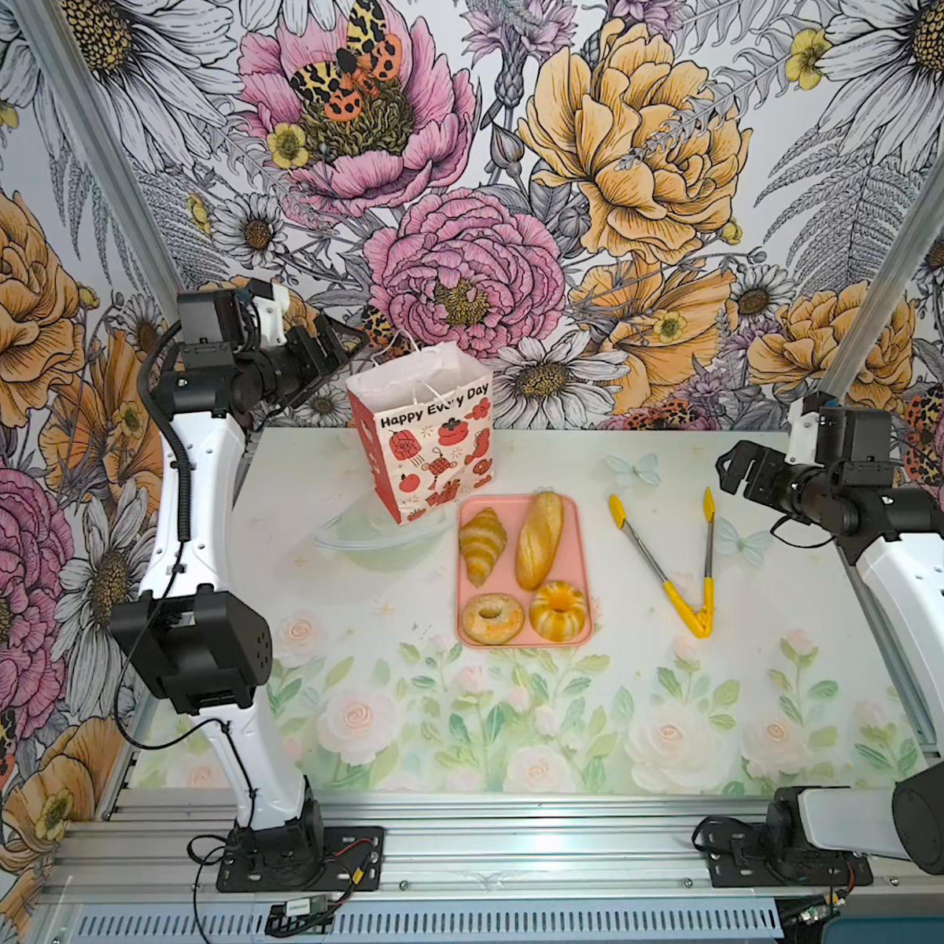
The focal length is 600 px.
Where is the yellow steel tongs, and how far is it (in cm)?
(702, 621), 94.5 cm
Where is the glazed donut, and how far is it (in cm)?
(488, 619), 93.3 cm
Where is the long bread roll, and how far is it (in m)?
(543, 523), 1.043 m
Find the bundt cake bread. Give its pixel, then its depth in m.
(558, 610), 0.944 m
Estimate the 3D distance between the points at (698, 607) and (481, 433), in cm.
46.0
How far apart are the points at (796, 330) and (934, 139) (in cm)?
32.8
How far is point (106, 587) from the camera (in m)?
0.86
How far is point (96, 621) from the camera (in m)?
0.83
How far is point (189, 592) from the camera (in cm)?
48.7
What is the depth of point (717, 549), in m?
1.06
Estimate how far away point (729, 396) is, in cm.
121.7
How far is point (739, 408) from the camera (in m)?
1.24
